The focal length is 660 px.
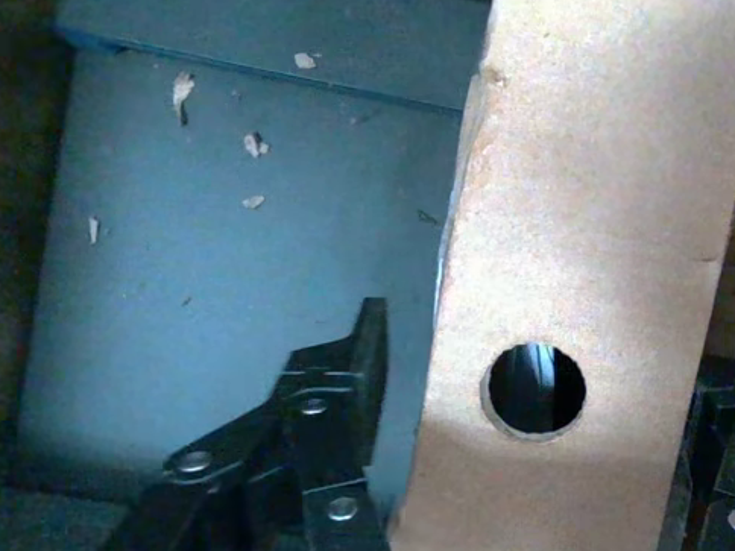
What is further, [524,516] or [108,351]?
[108,351]

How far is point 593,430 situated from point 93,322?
22.7 cm

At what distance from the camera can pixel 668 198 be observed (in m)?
0.110

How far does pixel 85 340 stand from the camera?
0.286 meters

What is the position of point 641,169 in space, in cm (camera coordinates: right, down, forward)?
(4.8, -1.9, 11.1)

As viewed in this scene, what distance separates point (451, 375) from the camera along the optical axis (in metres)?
0.119

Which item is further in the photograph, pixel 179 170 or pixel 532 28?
pixel 179 170

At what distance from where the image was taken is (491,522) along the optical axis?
11.8cm

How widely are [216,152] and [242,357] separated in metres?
0.082

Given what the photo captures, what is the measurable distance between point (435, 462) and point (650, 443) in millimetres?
39

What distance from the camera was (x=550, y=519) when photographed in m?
0.116

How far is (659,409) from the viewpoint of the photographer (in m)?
0.111

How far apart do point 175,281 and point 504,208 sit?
19.2 centimetres

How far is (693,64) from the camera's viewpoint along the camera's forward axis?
0.109 metres

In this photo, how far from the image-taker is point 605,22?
11.2cm

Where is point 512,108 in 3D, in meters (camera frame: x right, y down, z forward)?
(0.026, -0.029, 0.116)

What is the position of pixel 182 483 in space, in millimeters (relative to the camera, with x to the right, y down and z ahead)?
(-26, 30, 100)

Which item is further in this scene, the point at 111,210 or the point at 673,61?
the point at 111,210

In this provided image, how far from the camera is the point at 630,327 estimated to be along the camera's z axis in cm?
11.2
